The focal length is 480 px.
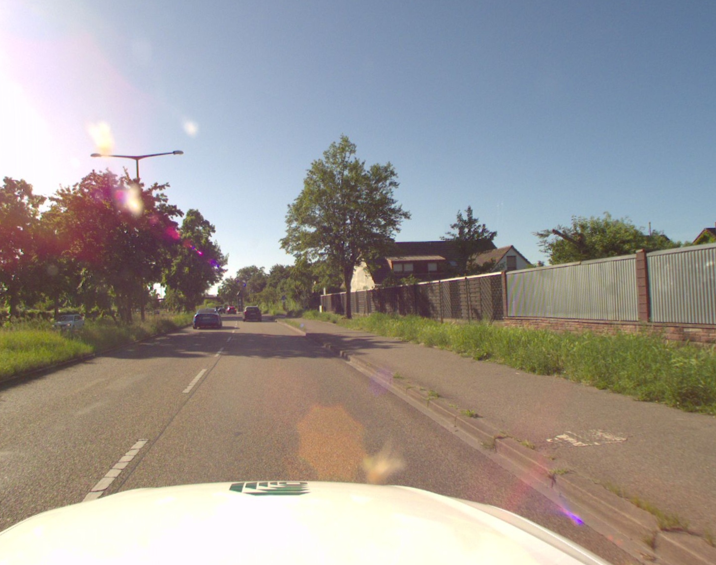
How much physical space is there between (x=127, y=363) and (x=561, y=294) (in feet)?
42.0

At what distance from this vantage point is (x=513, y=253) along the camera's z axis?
155 ft

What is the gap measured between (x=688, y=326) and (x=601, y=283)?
9.02ft

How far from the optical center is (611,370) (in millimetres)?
7676

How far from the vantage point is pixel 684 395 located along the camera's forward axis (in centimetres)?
653

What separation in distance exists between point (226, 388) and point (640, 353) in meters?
6.41

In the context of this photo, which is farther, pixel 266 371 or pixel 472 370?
pixel 266 371

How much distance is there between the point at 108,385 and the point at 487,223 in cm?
2315

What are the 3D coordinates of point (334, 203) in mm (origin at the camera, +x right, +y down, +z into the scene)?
(-1661, -4664, 28832)

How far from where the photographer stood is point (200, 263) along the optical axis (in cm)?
5580

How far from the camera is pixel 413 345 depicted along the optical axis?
14.9 meters

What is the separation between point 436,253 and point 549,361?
45.5m

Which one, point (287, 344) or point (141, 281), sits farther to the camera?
point (141, 281)

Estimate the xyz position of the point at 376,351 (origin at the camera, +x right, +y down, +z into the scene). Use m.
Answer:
(0.37, 1.92, 13.79)

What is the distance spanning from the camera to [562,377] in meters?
8.50

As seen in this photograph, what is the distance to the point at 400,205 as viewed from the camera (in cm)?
3519

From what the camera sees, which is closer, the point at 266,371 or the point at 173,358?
the point at 266,371

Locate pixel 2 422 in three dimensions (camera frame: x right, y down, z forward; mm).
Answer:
(-4828, 1876, 5589)

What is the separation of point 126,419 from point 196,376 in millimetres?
3795

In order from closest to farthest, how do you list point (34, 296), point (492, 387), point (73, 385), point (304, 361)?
point (492, 387), point (73, 385), point (304, 361), point (34, 296)

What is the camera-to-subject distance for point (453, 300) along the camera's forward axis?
76.1 ft

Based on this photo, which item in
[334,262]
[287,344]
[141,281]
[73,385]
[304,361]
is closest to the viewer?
[73,385]

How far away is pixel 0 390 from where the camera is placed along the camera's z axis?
7.98 metres
